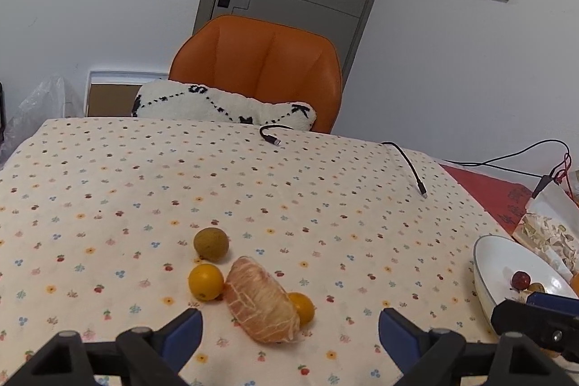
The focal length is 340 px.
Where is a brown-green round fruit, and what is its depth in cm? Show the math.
Location: (209, 241)
Endpoints: (196, 233), (226, 253)
Span in pixels = √((226 - 196)² + (253 - 233)²) = 36 px
Real span ≈ 2.8 cm
Distance from the camera = focal length · real span / span in pixels = 340 · 2.8 / 36 = 26.4 cm
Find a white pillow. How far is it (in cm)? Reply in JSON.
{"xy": [160, 99], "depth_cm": 74.3}
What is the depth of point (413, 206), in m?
0.444
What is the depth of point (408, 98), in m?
1.333
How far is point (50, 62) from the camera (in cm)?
114.2
